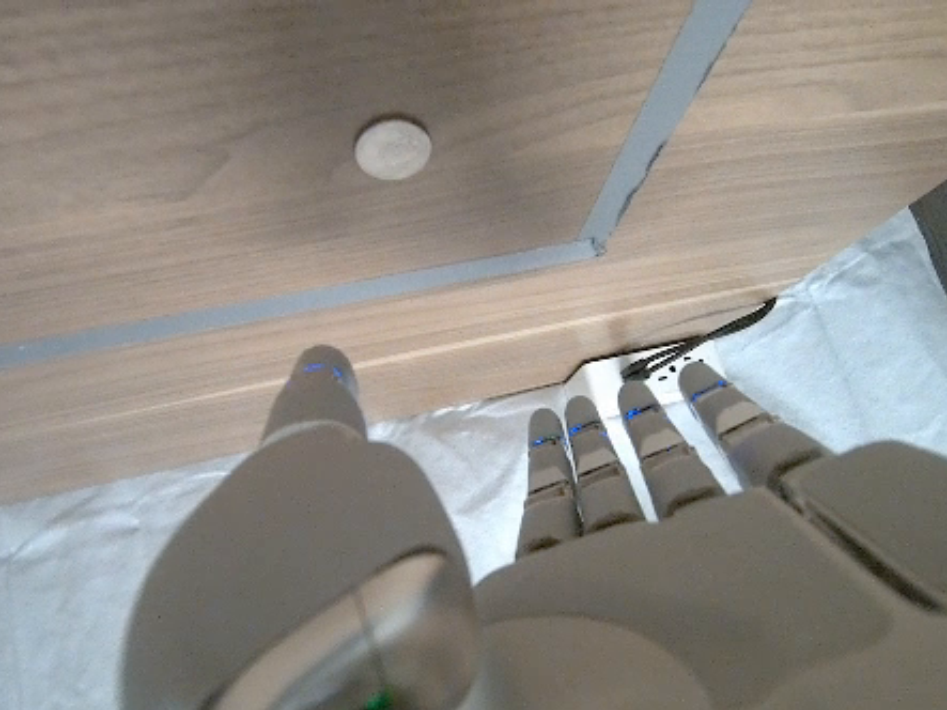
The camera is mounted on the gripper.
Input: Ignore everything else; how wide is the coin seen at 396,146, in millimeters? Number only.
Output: 23
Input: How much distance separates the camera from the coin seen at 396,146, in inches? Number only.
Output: 5.8
